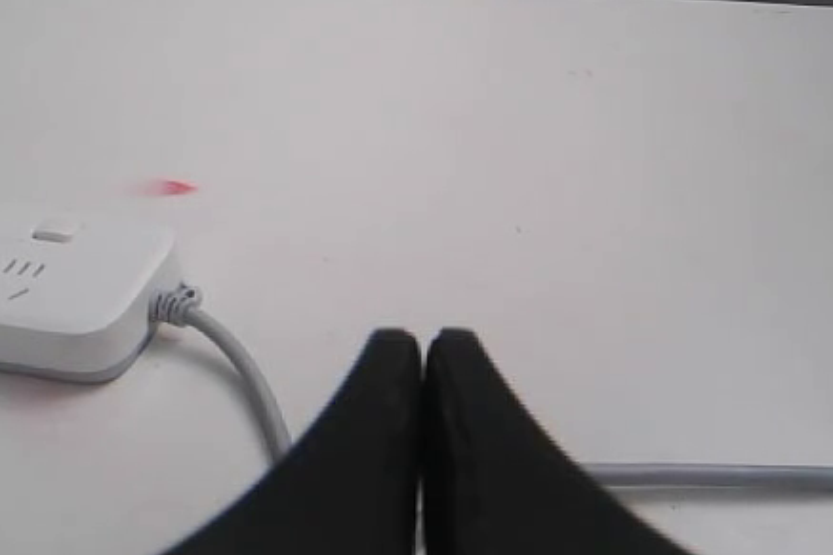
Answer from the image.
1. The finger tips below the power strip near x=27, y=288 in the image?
yes
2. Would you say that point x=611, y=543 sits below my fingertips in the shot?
yes
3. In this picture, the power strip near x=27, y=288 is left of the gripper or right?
left
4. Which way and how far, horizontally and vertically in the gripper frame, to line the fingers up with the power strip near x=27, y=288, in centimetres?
left: 14.2 cm, down: 8.7 cm
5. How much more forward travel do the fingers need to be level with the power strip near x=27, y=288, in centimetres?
around 21.7 cm
